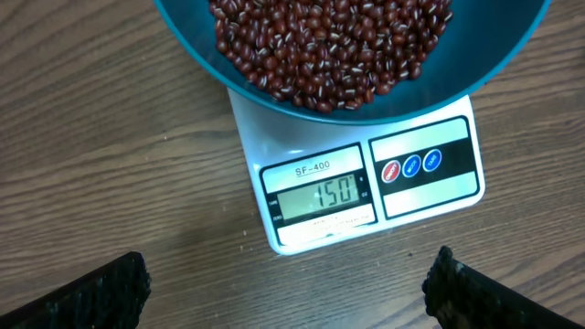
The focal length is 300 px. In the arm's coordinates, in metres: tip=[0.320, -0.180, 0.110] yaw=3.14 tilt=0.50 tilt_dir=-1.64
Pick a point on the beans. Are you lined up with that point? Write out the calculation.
Beans: pixel (329, 41)
Going straight down, the gripper lands at: (286, 222)
Offset right in the picture ~ 0.023 m
Offset up in the picture ~ 0.106 m
Picture right, in the arm's axes = (cos(yaw), sin(yaw)) = (cos(3.14), sin(3.14)) = (-1.000, 0.002)
Picture up, in the arm's axes = (-sin(yaw), cos(yaw)) = (-0.002, -1.000)
Move = offset right * picture right + offset up * picture up = 0.023 * (-1.000, 0.002) + 0.106 * (-0.002, -1.000) = (-0.023, -0.106) m
Target = tip + move = (0.320, -0.180) + (-0.023, -0.106) = (0.297, -0.286) m
Length of the move = sqrt((-0.023)**2 + (-0.106)**2) = 0.108 m
Lined up (within 0.02 m)? 0.108 >= 0.02, so no
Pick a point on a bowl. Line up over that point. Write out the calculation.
Bowl: pixel (494, 46)
Going straight down, the gripper lands at: (286, 222)
Offset right in the picture ~ 0.086 m
Offset up in the picture ~ 0.085 m
Picture right, in the arm's axes = (cos(yaw), sin(yaw)) = (cos(3.14), sin(3.14)) = (-1.000, 0.002)
Picture up, in the arm's axes = (-sin(yaw), cos(yaw)) = (-0.002, -1.000)
Move = offset right * picture right + offset up * picture up = 0.086 * (-1.000, 0.002) + 0.085 * (-0.002, -1.000) = (-0.086, -0.085) m
Target = tip + move = (0.320, -0.180) + (-0.086, -0.085) = (0.234, -0.265) m
Length of the move = sqrt((-0.086)**2 + (-0.085)**2) = 0.121 m
Lined up to begin with (within 0.02 m)? 0.121 >= 0.02, so no
